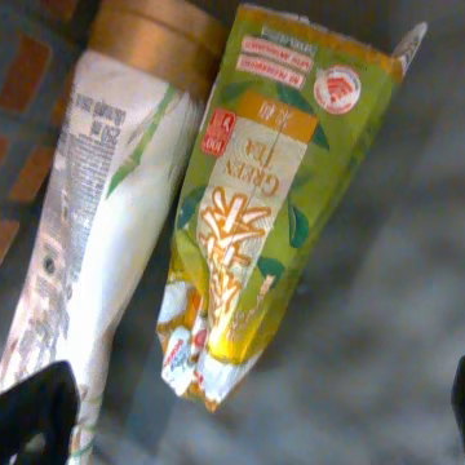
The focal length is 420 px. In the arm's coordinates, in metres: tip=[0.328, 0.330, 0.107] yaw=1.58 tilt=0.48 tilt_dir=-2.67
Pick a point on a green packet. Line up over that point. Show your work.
Green packet: pixel (306, 83)
Going straight down, the gripper lands at: (311, 309)
Offset right in the image ≈ 0.004 m
Offset up in the image ≈ 0.077 m
Image right, in the arm's axes = (cos(yaw), sin(yaw)) = (cos(1.58), sin(1.58)) = (-0.009, 1.000)
Image up, in the arm's axes = (-sin(yaw), cos(yaw)) = (-1.000, -0.009)
Move = offset right × image right + offset up × image up = 0.004 × (-0.009, 1.000) + 0.077 × (-1.000, -0.009) = (-0.077, 0.003) m
Target = tip + move = (0.328, 0.330) + (-0.077, 0.003) = (0.251, 0.333) m
Distance to move = √((-0.077)² + 0.003²) = 0.077 m
Lined up already (within 0.02 m)? 0.077 ≥ 0.02, so no
